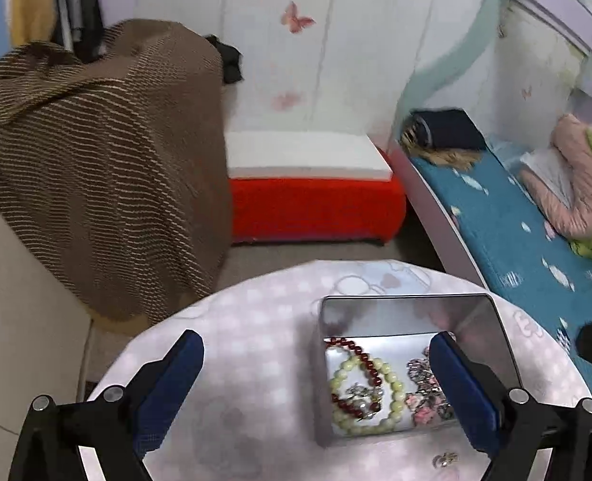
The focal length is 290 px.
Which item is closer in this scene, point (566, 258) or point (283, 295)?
point (283, 295)

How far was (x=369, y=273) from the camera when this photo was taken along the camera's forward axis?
292 mm

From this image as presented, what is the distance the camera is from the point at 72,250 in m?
0.565

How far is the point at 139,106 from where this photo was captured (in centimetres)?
37.8

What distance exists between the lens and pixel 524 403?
0.174 feet

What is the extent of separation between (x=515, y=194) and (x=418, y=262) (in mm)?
550

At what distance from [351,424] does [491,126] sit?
1597 mm

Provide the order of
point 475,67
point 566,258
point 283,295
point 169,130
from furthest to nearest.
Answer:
point 475,67
point 566,258
point 169,130
point 283,295

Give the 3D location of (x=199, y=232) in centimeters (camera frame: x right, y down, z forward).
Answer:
(-22.3, -1.9, 65.3)

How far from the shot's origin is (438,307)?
20.5 centimetres

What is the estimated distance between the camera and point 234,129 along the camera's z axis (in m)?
1.181

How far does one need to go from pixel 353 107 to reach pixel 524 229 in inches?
33.71

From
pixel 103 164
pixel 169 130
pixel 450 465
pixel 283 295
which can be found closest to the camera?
pixel 450 465

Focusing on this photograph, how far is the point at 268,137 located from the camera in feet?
3.769

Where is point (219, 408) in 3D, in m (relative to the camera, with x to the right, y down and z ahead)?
(-0.060, 0.126, 0.191)

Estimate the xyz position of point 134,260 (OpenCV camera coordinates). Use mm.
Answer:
(-324, 37, 521)

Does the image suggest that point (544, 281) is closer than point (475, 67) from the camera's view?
Yes

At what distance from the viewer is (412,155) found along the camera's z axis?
3.614 ft

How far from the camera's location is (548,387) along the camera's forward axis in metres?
0.194

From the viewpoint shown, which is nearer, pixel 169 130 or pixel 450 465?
pixel 450 465

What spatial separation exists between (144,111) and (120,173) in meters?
0.108

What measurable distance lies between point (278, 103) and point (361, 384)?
1.147 metres

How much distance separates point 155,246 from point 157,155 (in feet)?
0.599
